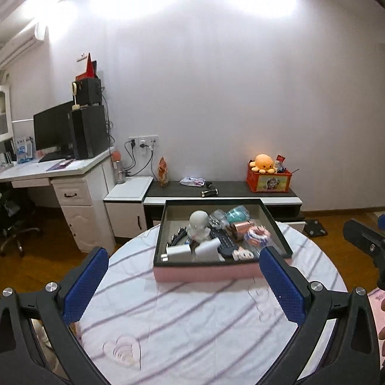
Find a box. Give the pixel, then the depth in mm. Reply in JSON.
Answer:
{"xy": [216, 272], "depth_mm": 321}

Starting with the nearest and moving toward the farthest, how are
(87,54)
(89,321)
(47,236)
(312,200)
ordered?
1. (89,321)
2. (87,54)
3. (47,236)
4. (312,200)

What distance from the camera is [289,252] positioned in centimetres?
32.7

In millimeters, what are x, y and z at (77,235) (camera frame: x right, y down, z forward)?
(-877, 331, 1172)

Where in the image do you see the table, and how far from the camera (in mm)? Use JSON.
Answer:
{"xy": [186, 326], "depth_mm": 246}

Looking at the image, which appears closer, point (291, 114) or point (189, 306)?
point (189, 306)

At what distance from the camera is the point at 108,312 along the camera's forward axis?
253mm

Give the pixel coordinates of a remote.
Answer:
(223, 246)

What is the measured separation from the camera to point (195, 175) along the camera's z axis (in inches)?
60.21

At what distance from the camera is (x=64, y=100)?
1.20 m

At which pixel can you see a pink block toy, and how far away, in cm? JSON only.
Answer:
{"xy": [257, 237], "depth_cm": 36.9}

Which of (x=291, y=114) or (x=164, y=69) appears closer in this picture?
(x=164, y=69)

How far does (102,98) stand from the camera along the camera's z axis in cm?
120.8

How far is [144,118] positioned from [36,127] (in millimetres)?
1068

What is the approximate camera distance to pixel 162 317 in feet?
0.85

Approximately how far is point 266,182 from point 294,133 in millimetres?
544

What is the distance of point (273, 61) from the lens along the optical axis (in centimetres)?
107.9

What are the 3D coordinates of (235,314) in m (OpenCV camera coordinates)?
(0.079, 0.215, 0.265)

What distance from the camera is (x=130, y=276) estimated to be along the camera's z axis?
339mm

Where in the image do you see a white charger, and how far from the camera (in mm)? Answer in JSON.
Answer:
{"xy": [178, 253], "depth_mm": 355}

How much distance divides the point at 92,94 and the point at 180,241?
3.938 feet

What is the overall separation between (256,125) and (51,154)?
6.046 ft
